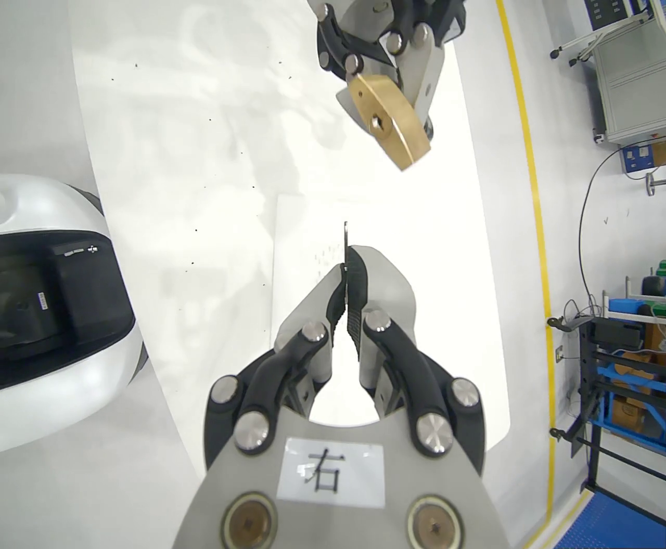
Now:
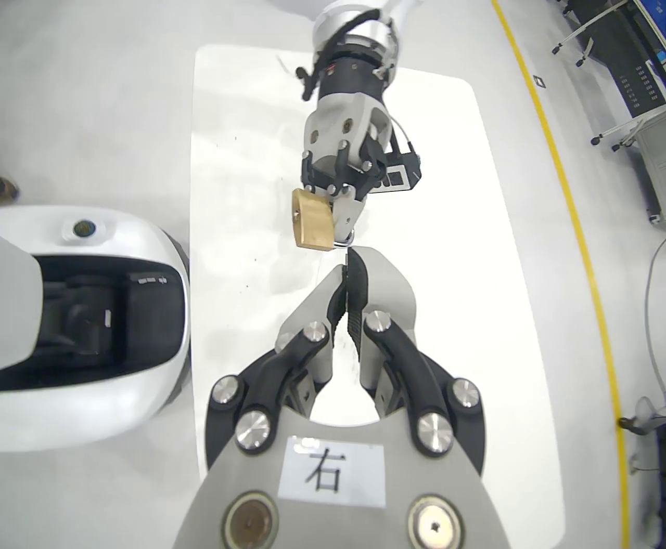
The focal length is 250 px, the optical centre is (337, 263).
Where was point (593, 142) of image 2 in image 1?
[552, 56]
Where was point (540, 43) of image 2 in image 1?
out of view
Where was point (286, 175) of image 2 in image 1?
[215, 112]
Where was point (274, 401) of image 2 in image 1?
on the gripper
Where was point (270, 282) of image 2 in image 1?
[218, 253]
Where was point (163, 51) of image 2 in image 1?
out of view
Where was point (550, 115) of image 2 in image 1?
[513, 22]
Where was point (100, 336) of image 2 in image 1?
[41, 321]
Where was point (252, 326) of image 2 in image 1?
[207, 305]
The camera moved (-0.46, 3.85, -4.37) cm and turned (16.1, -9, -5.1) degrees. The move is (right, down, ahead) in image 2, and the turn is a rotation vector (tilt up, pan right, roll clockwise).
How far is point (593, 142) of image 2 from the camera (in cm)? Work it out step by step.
Same point in image 1: (552, 56)
Lens distortion: too large to triangulate
Depth ~ 199.7 cm
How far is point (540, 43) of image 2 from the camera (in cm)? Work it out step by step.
Same point in image 1: out of view, so can't triangulate
Depth ~ 218.6 cm
